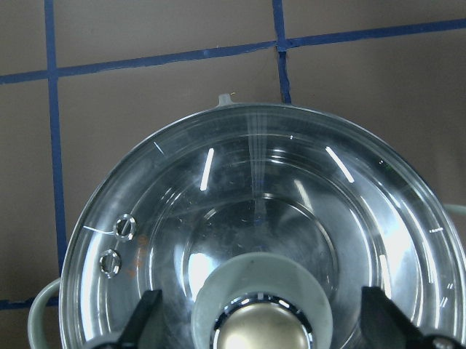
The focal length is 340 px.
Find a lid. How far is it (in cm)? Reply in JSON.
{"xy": [290, 182], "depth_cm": 27.3}
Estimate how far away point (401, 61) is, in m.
0.340
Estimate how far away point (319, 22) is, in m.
0.347
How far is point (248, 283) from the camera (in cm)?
16.2
